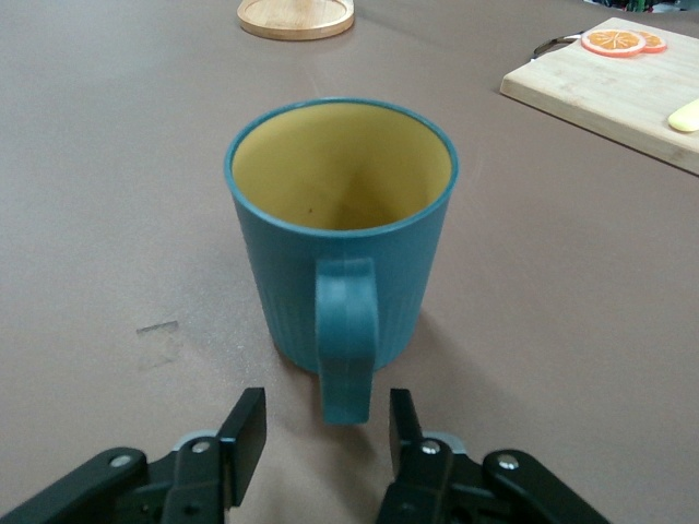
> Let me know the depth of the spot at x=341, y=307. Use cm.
roughly 12.0 centimetres
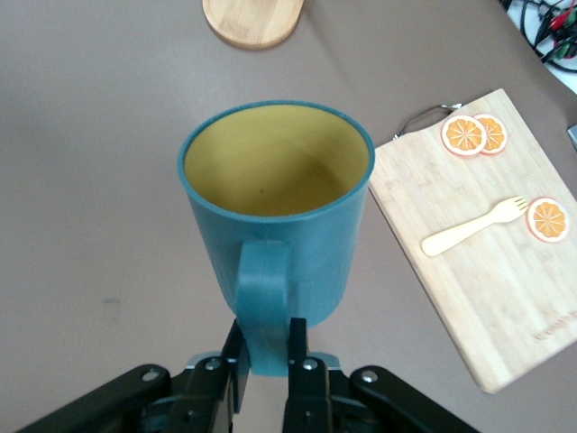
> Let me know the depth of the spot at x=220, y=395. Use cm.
roughly 9.7 centimetres
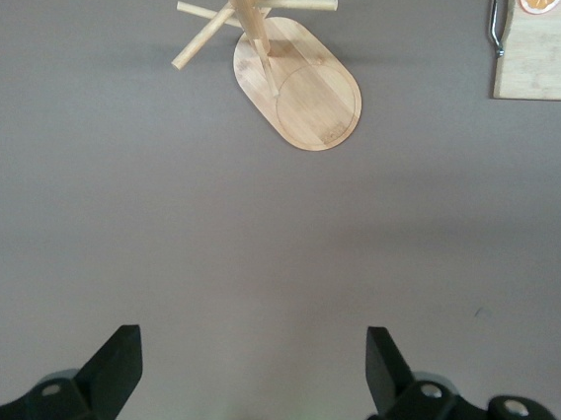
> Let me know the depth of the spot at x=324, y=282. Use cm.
roughly 64.6 centimetres
